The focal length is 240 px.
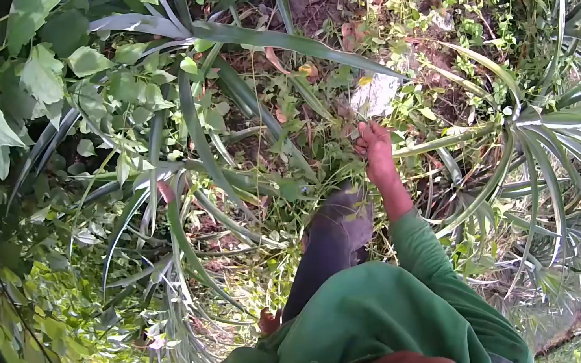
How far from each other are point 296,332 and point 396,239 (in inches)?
11.71

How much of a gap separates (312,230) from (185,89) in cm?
46.2

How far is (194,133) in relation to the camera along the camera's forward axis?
1.583ft

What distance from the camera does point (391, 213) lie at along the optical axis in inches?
17.24

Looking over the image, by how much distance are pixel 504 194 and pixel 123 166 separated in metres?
1.276

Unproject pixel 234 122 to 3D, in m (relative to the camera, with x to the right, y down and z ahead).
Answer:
(-0.193, -0.196, 0.785)

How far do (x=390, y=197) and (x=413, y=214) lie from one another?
0.056m

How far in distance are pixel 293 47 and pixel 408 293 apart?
0.337 m

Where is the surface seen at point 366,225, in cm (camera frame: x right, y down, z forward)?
(25.0, 15.0, 76.5)

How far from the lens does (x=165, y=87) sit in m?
0.561

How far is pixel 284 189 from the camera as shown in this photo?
543 millimetres

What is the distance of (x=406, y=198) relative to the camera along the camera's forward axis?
423mm

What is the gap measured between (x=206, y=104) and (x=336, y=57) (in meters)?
0.379

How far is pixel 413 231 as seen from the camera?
39.9 centimetres

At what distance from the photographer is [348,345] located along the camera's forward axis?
20.3 cm

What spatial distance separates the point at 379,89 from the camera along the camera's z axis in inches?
24.25

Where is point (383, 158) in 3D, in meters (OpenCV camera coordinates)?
(0.174, -0.042, 0.430)

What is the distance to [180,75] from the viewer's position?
0.534 m
